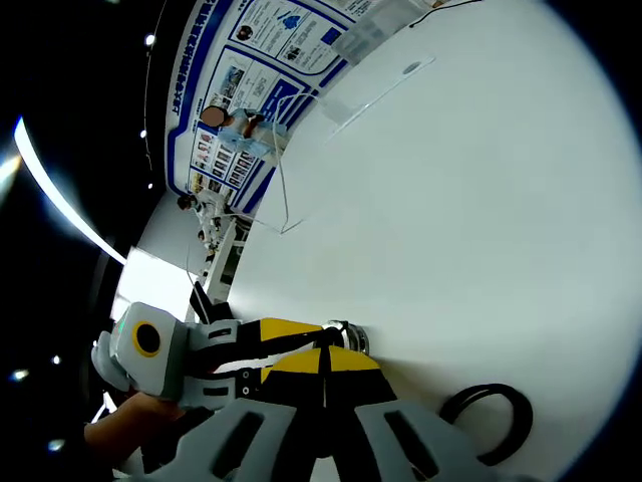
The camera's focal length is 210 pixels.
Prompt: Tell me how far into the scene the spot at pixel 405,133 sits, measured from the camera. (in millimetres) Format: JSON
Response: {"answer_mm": 194}

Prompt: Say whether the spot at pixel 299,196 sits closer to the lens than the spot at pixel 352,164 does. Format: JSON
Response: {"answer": false}

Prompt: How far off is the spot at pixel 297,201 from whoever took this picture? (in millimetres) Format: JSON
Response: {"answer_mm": 402}

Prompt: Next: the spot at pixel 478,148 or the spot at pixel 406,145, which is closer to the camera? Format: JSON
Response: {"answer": "spot at pixel 478,148"}

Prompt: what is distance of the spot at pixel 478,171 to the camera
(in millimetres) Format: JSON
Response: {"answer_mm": 108}

